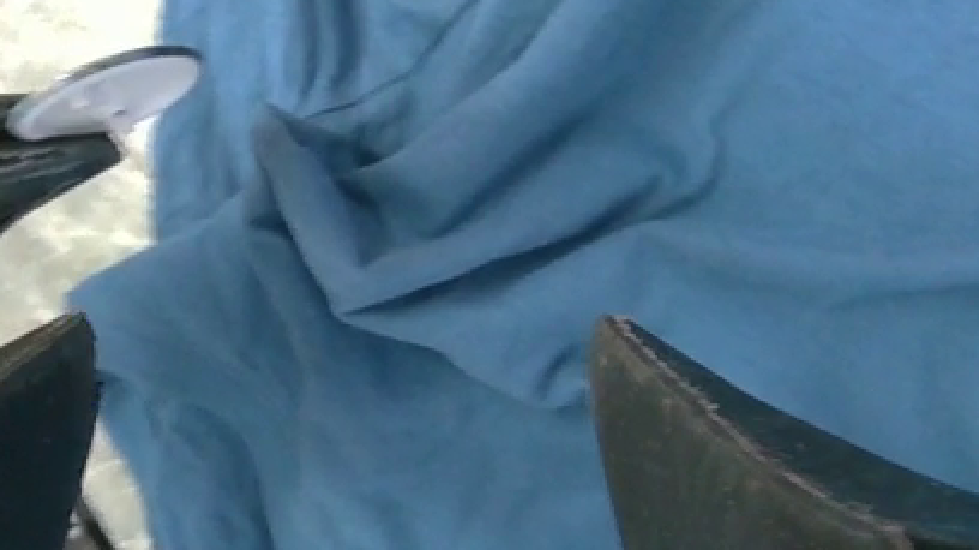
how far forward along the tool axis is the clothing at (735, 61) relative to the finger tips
110 millimeters
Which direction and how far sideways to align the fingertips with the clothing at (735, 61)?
right: 99 millimeters
